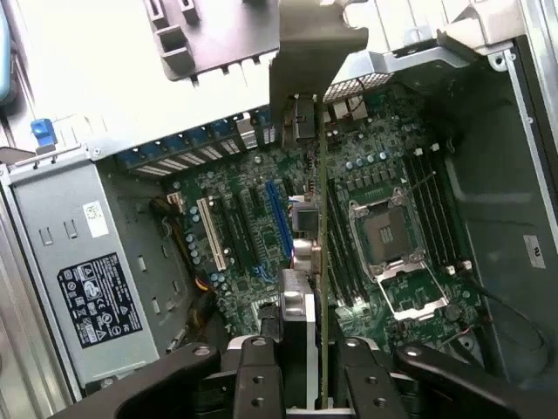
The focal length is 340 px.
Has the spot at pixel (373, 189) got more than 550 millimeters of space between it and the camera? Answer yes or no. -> no
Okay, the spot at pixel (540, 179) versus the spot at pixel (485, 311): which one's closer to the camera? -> the spot at pixel (540, 179)
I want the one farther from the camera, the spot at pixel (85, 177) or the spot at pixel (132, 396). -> the spot at pixel (85, 177)
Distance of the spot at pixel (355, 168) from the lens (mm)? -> 408 millimeters
